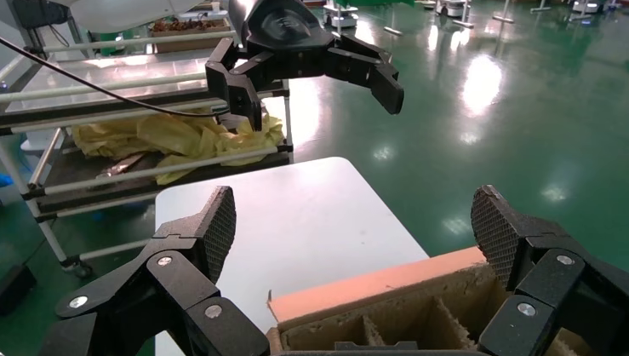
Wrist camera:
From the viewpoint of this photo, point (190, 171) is 1653 mm away.
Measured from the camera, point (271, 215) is 971 mm away.
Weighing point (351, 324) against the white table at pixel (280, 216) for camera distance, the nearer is point (351, 324).
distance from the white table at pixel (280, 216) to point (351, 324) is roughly 564 mm
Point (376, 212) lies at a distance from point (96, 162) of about 1341 mm.
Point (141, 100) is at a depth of 1398 mm.
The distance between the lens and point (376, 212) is 974 mm.
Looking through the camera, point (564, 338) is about 409 mm away.
